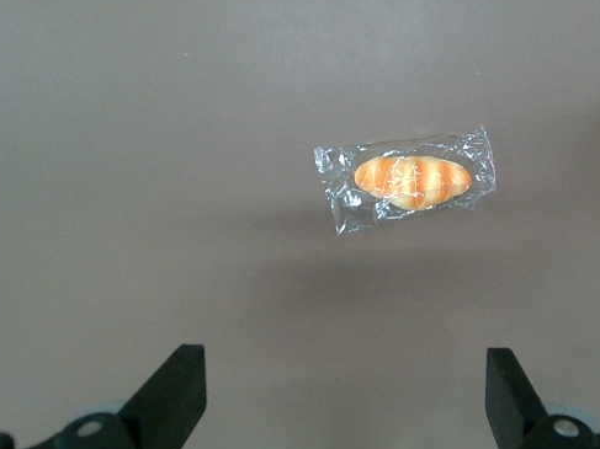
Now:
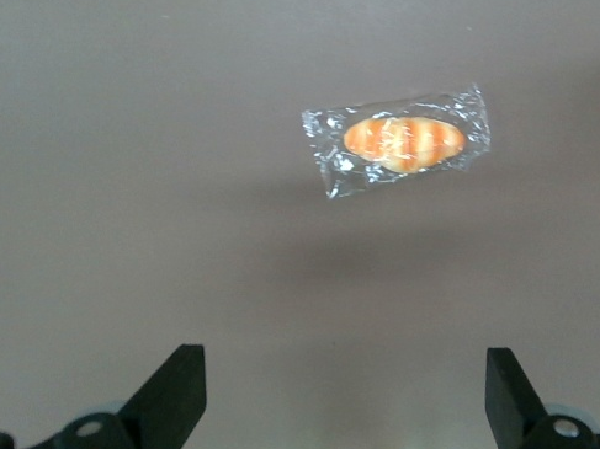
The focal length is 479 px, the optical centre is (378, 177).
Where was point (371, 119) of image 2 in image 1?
[381, 158]
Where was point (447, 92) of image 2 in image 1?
[455, 133]
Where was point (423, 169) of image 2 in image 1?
[430, 206]
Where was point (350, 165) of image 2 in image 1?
[359, 201]
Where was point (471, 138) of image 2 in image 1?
[477, 177]
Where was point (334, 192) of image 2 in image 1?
[343, 227]
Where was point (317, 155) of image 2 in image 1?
[327, 191]
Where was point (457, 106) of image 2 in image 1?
[465, 146]
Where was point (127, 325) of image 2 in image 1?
[132, 355]
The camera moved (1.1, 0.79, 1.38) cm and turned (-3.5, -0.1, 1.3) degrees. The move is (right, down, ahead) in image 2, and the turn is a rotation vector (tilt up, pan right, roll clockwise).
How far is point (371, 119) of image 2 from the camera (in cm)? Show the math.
Match in image 1: (381, 158)
Lens distortion: small
Without the rotation = (381, 158) rotated by (3.5, 0.1, -1.3) degrees = (381, 129)
Shift in x = 381 − 371 = 10 px
Pixels from centre = 381 − 378 = 3 px
Depth = (focal length × move right − pixels from centre × move ahead) ÷ shift = (479 × 1.1 − 3 × 1.38) ÷ 10 = (526.9 − 4.14) ÷ 10 = 522.76 ÷ 10 = 52.3 cm
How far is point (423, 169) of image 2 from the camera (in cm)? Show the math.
Match in image 1: (430, 206)
Lens distortion: small
Without the rotation = (430, 206) rotated by (3.5, 0.1, -1.3) degrees = (431, 176)
Shift in x = 431 − 423 = 8 px, too small to triangulate
Depth ≈ 53.7 cm
